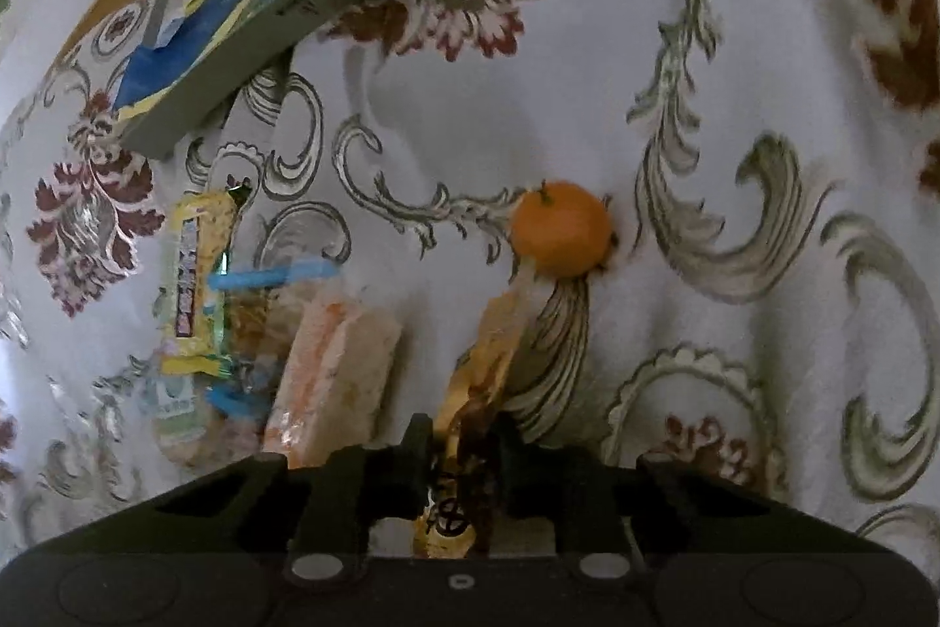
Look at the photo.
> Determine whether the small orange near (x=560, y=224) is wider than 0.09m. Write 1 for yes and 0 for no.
0
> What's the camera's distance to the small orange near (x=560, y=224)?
I'd say 7in.
